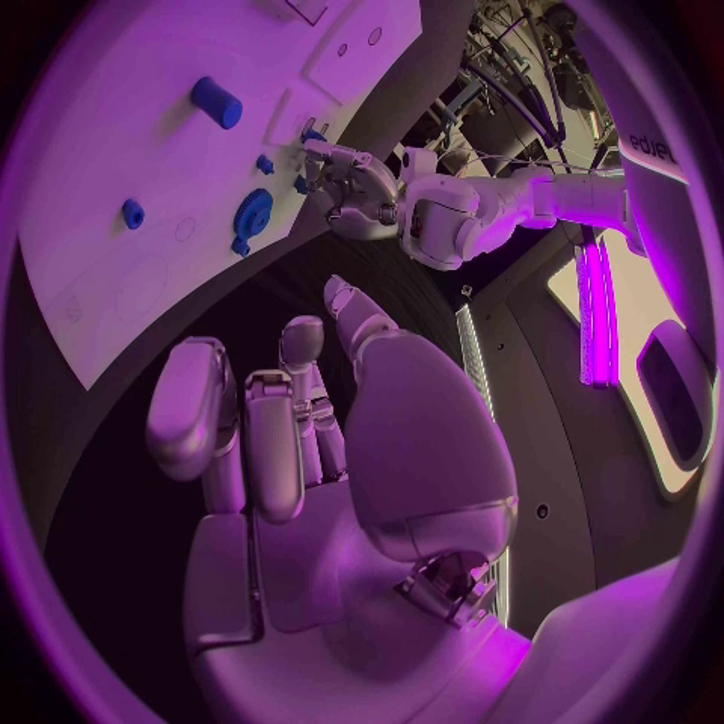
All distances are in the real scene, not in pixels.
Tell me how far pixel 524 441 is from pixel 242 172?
5.935 feet

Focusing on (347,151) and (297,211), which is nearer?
(347,151)

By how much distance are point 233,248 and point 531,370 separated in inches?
79.46

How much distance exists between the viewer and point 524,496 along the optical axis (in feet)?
3.17

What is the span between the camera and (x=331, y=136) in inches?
9.18

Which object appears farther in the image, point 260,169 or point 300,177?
point 300,177

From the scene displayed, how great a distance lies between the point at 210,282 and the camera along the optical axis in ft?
0.84

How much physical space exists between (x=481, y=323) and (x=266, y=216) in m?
2.51

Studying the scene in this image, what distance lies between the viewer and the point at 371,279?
5.006 feet

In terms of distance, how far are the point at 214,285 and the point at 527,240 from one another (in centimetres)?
315.5

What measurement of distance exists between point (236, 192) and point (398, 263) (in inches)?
81.90

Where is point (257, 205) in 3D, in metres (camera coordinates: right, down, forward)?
(-0.124, -0.156, 0.207)

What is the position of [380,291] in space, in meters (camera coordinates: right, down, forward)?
(0.190, -0.441, 1.548)

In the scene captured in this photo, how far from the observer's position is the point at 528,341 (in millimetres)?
1493

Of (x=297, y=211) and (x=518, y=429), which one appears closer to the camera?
(x=297, y=211)

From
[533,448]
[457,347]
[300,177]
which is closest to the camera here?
[300,177]

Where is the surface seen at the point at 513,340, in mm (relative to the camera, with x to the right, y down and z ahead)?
(1551, -174, 1652)

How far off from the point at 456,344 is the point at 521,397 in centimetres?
104.8

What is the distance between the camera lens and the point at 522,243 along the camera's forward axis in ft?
6.37

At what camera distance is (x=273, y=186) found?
22.6 cm

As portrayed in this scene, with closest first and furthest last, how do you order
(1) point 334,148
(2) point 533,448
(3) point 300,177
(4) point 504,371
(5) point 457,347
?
(1) point 334,148 → (3) point 300,177 → (2) point 533,448 → (4) point 504,371 → (5) point 457,347

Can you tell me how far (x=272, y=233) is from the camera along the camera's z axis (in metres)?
0.32

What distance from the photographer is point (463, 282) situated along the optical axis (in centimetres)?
242.9
